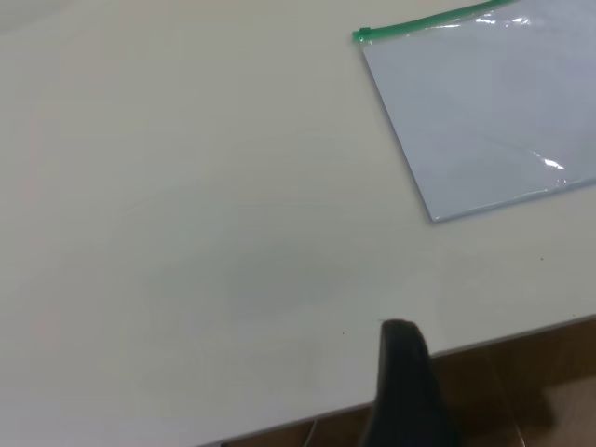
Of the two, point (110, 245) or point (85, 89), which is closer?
point (110, 245)

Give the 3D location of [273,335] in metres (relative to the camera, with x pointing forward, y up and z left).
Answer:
(0.477, -0.088, 0.026)

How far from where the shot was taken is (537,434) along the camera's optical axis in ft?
3.822

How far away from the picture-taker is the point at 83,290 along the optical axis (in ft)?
1.652

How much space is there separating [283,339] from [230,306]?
0.179ft

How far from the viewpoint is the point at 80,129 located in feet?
1.895

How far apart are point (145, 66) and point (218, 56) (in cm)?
7.7

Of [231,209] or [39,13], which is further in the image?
[39,13]

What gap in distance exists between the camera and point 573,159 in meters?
0.528

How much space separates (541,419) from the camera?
1.178m

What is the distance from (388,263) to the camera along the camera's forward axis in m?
0.499

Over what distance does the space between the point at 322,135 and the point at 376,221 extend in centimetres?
10.7

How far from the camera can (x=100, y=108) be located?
58.8 cm

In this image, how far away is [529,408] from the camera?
3.901 feet

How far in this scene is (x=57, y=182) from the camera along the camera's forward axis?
553 mm

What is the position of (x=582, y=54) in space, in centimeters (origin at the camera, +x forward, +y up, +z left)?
(57.5, 17.6, -27.7)

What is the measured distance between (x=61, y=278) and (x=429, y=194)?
33.9 cm

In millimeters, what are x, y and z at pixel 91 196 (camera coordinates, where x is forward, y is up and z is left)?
(544, 33, 201)

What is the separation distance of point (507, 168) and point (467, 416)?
809 millimetres

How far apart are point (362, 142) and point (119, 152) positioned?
23.9cm

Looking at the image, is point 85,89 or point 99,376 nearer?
point 99,376
